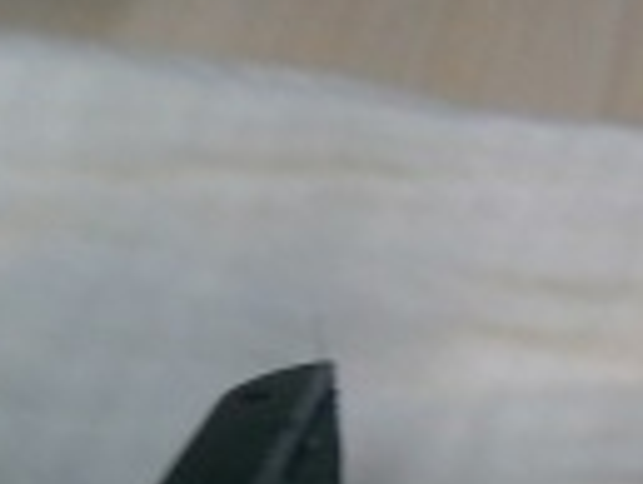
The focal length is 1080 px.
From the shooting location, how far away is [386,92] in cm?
16.5

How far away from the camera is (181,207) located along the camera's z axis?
15.4 centimetres

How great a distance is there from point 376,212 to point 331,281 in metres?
0.013

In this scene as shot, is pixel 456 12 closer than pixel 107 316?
No

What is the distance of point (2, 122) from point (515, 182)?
72mm

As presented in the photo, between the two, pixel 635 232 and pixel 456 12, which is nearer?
pixel 635 232

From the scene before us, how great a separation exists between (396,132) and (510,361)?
40 millimetres

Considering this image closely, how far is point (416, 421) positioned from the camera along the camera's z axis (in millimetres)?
135

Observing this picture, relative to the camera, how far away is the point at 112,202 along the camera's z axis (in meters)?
0.155

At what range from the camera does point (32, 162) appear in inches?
6.26

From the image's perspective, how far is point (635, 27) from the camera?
172mm

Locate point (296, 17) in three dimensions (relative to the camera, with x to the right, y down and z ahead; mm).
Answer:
(-3, -34, 174)

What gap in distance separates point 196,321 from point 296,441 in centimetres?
6.2

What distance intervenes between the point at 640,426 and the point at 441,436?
26mm

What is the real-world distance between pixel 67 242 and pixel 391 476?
0.178ft

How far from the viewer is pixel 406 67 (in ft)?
0.551

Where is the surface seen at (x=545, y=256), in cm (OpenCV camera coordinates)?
(3.1, 0.2, 14.8)

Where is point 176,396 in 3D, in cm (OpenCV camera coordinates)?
(-1.8, 1.9, 13.8)

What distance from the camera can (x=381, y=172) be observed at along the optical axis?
15.7cm

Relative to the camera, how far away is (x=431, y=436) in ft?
0.438

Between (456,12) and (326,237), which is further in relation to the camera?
(456,12)
